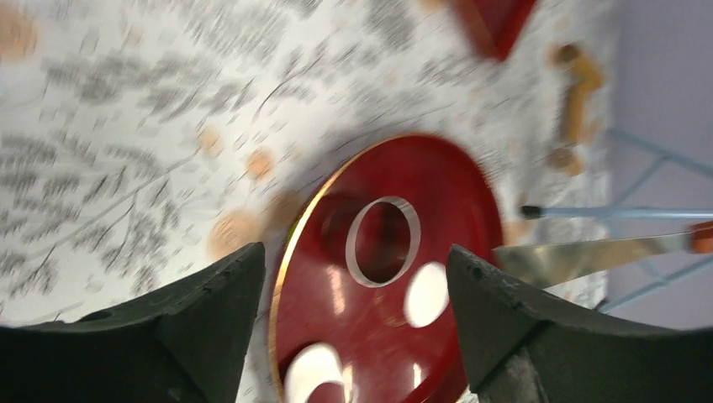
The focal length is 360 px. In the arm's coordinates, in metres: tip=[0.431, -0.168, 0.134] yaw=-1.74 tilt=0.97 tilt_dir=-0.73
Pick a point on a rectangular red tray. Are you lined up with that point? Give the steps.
Rectangular red tray: pixel (493, 18)
Spot straight below the gripper: (240, 216)
Gap right in the image ~ 0.296 m
Gap up in the image ~ 0.205 m
Image right, in the arm's axes = (cos(yaw), sin(yaw)) = (cos(-1.74), sin(-1.74)) = (-0.168, -0.986)
Image up, in the arm's axes = (-sin(yaw), cos(yaw)) = (0.986, -0.168)
Move = gap right * image right + gap up * image up = 0.296 * (-0.168, -0.986) + 0.205 * (0.986, -0.168) = (0.152, -0.326) m
New position = tip + move = (0.431, -0.168) + (0.152, -0.326) = (0.583, -0.494) m
Distance to move = sqrt(0.152**2 + (-0.326)**2) = 0.360 m
Lined up (within 0.02 m)? 0.360 >= 0.02, so no
